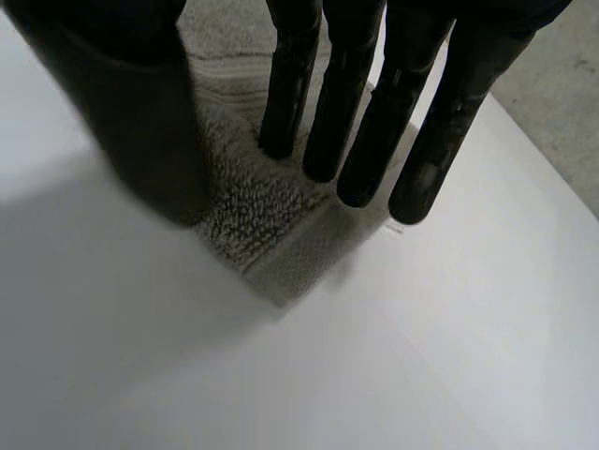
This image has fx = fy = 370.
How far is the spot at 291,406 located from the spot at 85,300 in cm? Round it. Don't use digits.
Eight centimetres
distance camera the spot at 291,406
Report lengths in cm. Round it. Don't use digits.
Thirteen centimetres
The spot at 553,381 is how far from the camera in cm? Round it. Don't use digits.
Twenty-three centimetres
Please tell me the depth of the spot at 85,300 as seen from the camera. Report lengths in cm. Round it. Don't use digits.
Eleven centimetres
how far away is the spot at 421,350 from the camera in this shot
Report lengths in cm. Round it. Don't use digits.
Eighteen centimetres
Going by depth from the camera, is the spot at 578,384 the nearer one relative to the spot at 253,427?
No
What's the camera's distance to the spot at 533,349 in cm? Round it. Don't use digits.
Twenty-four centimetres
